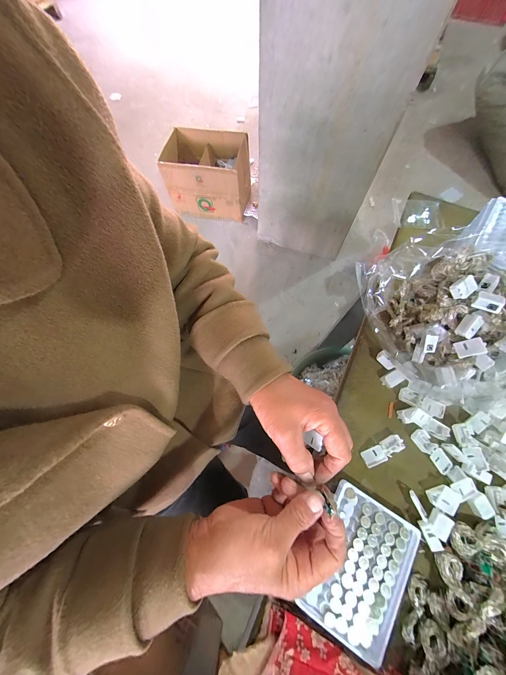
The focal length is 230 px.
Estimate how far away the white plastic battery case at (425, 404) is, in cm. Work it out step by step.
Opposite edges: (399, 391), (444, 414)
True size ~ 7.0 cm
Apparent size = sqrt((444 - 399)**2 + (414 - 391)**2) = 51 px
Distance from the camera = focal length * true size / apparent size = 230 * 7.0 / 51 = 31.6 cm
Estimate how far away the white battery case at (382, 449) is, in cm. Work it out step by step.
Opposite edges: (363, 462), (402, 439)
True size ~ 5.8 cm
Apparent size = sqrt((402 - 363)**2 + (462 - 439)**2) = 45 px
Distance from the camera = focal length * true size / apparent size = 230 * 5.8 / 45 = 29.6 cm
